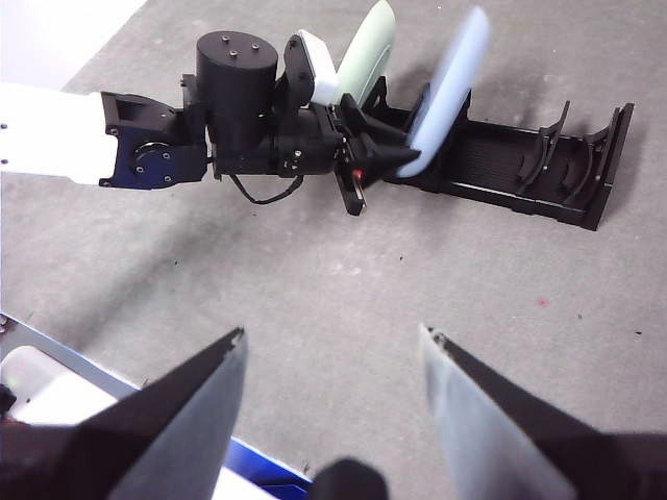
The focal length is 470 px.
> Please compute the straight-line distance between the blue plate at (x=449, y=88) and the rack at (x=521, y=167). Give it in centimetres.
17.8 cm
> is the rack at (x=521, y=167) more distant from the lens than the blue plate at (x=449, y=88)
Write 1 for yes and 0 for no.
1
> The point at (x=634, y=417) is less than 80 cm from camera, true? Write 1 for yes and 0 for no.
1
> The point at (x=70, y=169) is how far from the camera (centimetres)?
36.8 cm
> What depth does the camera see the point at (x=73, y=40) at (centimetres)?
91.2 cm
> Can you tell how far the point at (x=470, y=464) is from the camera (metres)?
0.099 m
